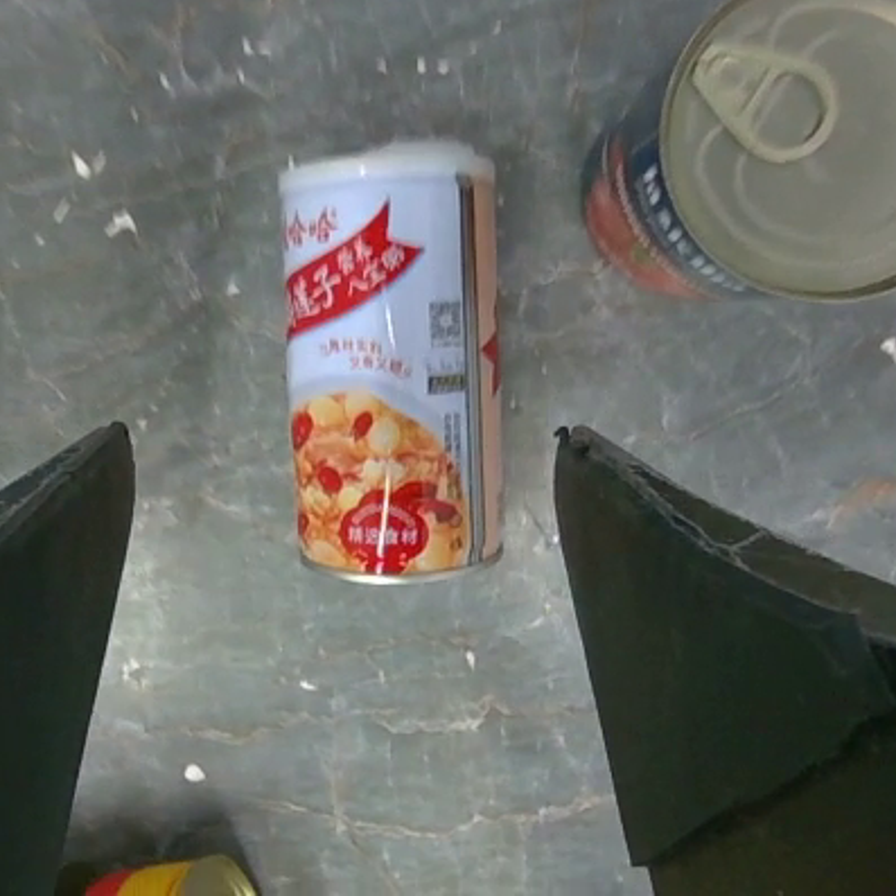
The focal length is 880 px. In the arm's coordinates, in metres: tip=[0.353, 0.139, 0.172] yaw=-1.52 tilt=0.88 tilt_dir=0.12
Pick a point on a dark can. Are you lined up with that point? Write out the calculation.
Dark can: pixel (815, 129)
Going straight down, the gripper lands at: (375, 412)
Error right in the picture ≈ 0.100 m
Error up in the picture ≈ 0.066 m
Picture right, in the arm's axes = (cos(yaw), sin(yaw)) = (cos(-1.52), sin(-1.52)) = (0.051, -0.999)
Picture up, in the arm's axes = (-sin(yaw), cos(yaw)) = (0.999, 0.051)
Move = error right · picture right + error up · picture up = 0.100 · (0.051, -0.999) + 0.066 · (0.999, 0.051) = (0.071, -0.097) m
Goal = tip + move = (0.353, 0.139) + (0.071, -0.097) = (0.424, 0.042) m
Length of the move = √(0.071² + (-0.097)²) = 0.120 m
Lined up (within 0.02 m)? 0.120 ≥ 0.02, so no
